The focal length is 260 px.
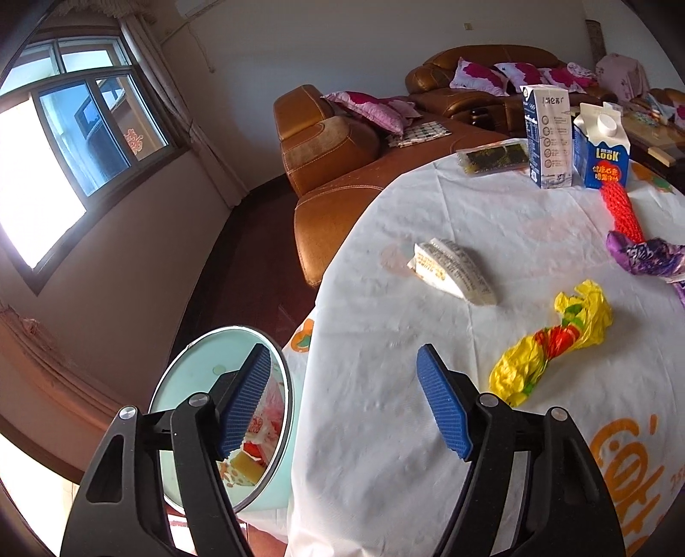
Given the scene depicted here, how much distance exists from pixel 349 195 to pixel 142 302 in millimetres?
1138

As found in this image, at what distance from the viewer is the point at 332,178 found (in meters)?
1.081

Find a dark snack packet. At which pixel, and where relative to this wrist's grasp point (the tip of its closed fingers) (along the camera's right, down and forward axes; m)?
(492, 159), offset (0.208, -0.205, 0.164)

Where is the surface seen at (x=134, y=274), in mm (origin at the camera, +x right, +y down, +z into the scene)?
(-1082, -37, 1056)

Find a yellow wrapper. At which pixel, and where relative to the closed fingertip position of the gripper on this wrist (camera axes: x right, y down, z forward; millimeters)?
(552, 343), offset (126, 2, -12)

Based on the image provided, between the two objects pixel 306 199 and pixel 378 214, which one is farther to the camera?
pixel 306 199

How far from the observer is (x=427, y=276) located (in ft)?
0.709

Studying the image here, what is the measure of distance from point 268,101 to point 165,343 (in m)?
2.146

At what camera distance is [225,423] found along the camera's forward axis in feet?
0.222

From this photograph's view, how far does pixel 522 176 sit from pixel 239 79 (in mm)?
2537

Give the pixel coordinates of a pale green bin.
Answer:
(193, 386)

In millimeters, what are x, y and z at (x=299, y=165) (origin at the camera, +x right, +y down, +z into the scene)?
(-184, -497, 1044)

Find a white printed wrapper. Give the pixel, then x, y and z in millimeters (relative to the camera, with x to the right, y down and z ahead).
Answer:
(454, 270), at (86, -9, 192)

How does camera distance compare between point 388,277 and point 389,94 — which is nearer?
point 388,277

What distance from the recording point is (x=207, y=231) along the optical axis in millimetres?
1854

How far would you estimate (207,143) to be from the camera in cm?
189.0

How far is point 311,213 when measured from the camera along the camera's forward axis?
0.903m

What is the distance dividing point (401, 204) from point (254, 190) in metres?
2.492

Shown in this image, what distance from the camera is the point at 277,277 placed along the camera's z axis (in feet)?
4.816

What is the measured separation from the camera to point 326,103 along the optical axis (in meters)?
1.154

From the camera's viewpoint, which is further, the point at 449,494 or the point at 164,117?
the point at 164,117
